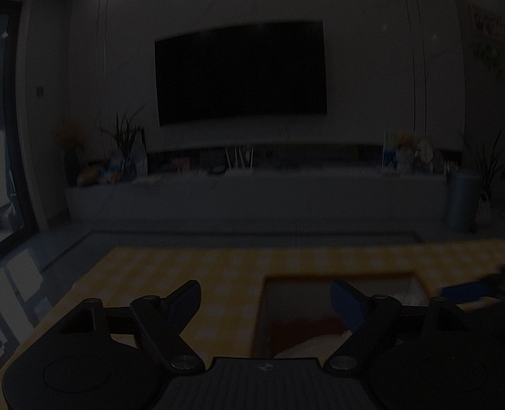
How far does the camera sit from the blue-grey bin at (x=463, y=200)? 4.5ft
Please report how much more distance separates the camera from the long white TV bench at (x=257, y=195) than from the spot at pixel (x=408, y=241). 1.3ft
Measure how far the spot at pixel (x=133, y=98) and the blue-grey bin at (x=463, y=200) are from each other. 8.3ft
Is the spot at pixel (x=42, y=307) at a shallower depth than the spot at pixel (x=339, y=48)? yep
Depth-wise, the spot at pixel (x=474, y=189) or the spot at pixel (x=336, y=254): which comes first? the spot at pixel (x=336, y=254)
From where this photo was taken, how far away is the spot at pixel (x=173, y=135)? 6.5ft
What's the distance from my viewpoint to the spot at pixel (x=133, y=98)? 6.3ft
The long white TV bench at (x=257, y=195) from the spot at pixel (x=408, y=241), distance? 3.3ft
